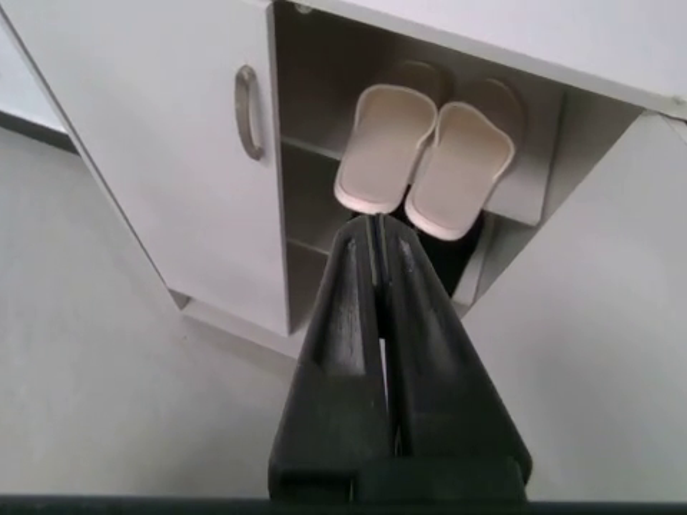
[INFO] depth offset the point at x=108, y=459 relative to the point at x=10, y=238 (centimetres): -17.6
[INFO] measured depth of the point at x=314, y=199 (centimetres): 79.0
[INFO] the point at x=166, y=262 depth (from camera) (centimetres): 82.9
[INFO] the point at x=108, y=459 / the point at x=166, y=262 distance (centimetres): 47.0
